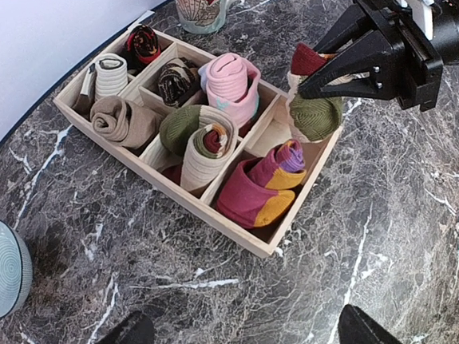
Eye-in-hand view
In the left-right direction, how far is the mug at column 202, row 7 from the fingers in millimeters?
Answer: 60 mm to the left
does the sock at column 179, row 80 fall within 600 mm of gripper tips
(Y/N)
Answer: Y
How much further along its pointing direction must the tool tip go to reach the level of the mug at column 202, row 7 in millimeters?
Answer: approx. 346 mm
State the up/down offset of the mug at column 202, row 7 from the gripper's pointing line in the gripper's own frame. I need it in millimeters.
Answer: 177 mm up
